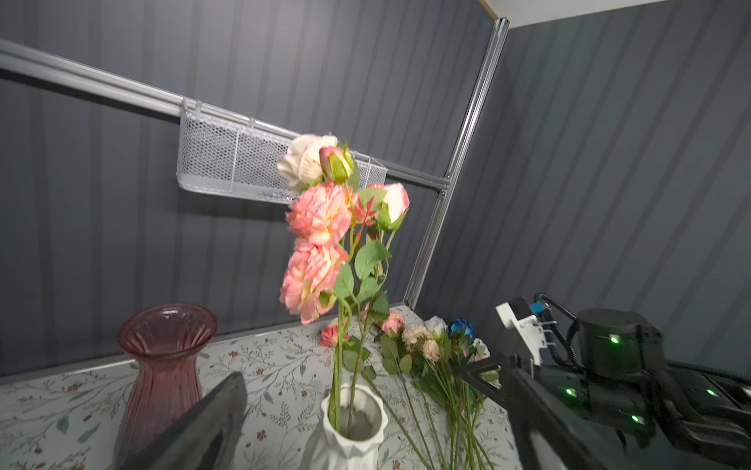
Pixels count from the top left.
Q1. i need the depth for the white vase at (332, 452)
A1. approximately 25.1 centimeters

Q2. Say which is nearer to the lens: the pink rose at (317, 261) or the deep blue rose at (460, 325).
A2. the pink rose

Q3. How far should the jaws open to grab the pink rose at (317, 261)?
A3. approximately 4.4 centimeters

